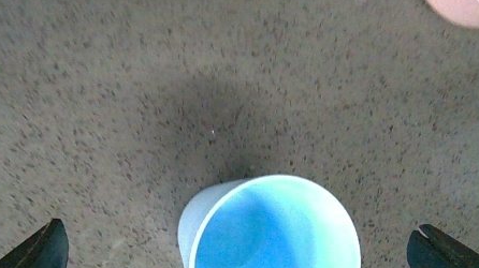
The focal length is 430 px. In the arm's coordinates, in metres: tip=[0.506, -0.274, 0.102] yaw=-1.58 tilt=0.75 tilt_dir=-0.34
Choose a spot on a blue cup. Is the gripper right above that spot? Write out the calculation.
Blue cup: at (269, 243)
Where the gripper would land: (129, 227)
Offset right in the picture: about 0.075 m
Offset up in the picture: about -0.007 m
Picture right, in the arm's axes = (cos(yaw), sin(yaw)) = (cos(-1.58), sin(-1.58)) = (-0.009, -1.000)
Picture up, in the arm's axes = (-sin(yaw), cos(yaw)) = (1.000, -0.009)
Move = offset right * picture right + offset up * picture up = 0.075 * (-0.009, -1.000) + (-0.007) * (1.000, -0.009) = (-0.008, -0.075) m
New position = tip + move = (0.506, -0.274) + (-0.008, -0.075) = (0.498, -0.349) m
Distance to move = sqrt((-0.008)^2 + (-0.075)^2) = 0.075 m
Lined up (within 0.02 m)? 0.075 >= 0.02, so no
